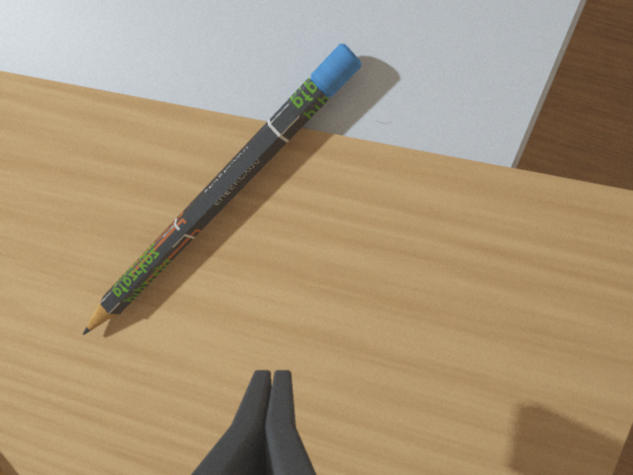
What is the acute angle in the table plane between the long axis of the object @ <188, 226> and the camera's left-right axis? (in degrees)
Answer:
44
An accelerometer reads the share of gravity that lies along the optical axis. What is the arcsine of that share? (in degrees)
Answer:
74
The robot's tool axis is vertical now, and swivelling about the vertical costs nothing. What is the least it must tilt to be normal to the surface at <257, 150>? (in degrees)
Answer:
1
